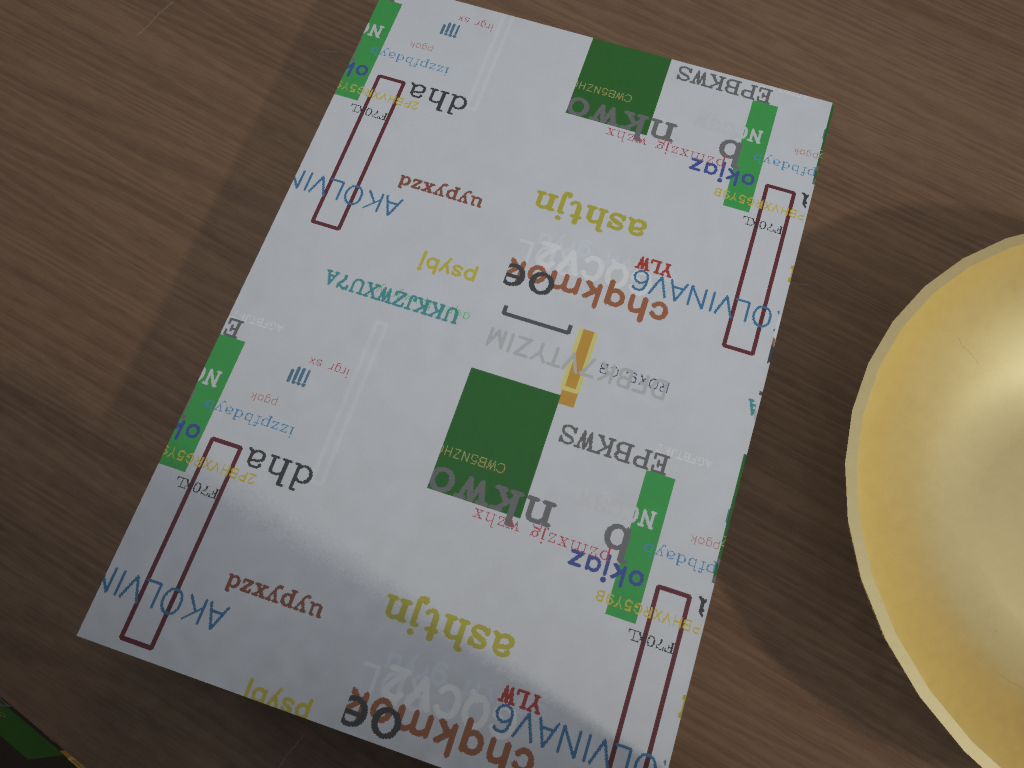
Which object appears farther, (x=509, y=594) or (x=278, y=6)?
(x=278, y=6)

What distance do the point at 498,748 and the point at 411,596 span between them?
0.141ft

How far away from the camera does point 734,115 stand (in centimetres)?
28.2

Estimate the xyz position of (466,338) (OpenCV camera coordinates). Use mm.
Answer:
(-13, -13, 256)

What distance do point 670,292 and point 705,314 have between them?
0.039 feet

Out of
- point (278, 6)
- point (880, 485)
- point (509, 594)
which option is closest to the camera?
point (509, 594)

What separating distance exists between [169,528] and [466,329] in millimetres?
97

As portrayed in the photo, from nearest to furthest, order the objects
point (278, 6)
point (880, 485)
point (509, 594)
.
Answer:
point (509, 594) → point (880, 485) → point (278, 6)

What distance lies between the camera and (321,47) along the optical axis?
1.072 feet

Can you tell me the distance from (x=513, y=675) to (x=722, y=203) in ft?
0.492

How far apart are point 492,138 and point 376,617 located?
0.147m

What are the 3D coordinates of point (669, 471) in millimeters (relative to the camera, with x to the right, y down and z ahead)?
(43, 24, 243)

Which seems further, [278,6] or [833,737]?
[278,6]

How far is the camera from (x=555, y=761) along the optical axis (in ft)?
0.718

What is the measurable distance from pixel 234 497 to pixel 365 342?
0.182 ft

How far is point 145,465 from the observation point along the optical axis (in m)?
0.274

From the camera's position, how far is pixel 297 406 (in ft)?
0.817

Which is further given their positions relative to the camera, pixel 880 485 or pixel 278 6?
pixel 278 6

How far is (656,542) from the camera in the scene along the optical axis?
0.237 metres

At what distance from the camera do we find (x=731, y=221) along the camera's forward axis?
269 millimetres

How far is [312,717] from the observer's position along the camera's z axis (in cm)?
22.2

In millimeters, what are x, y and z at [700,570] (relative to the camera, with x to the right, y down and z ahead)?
(49, 49, 235)

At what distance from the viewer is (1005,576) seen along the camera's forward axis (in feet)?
0.856
